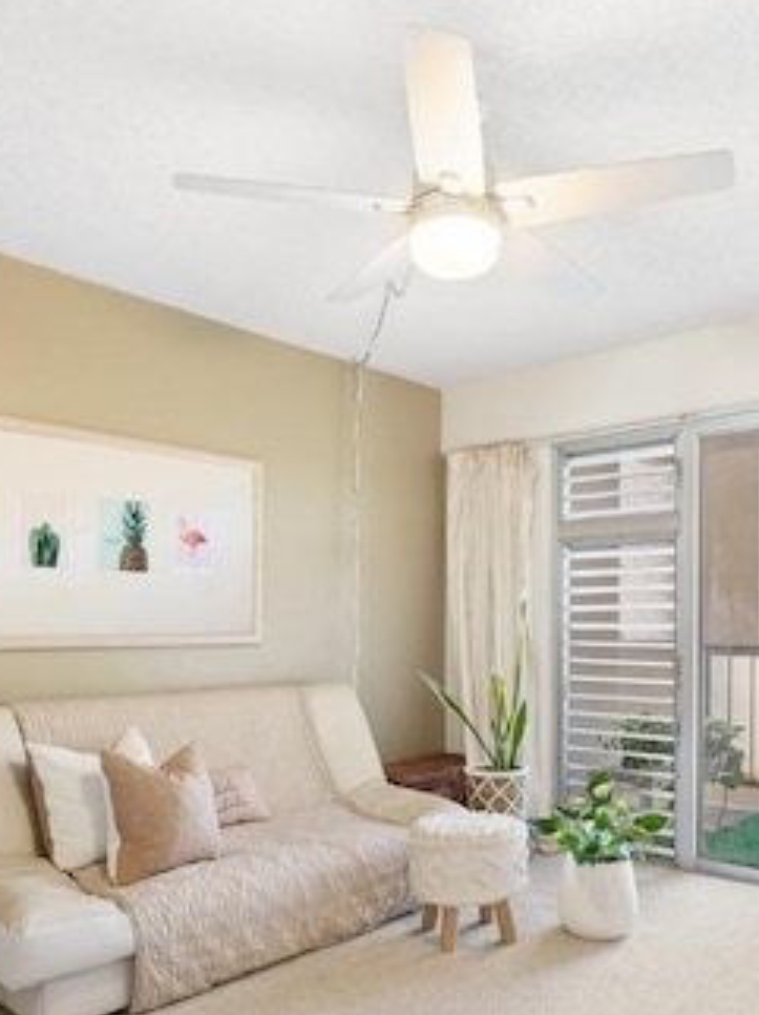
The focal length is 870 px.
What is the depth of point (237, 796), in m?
3.45
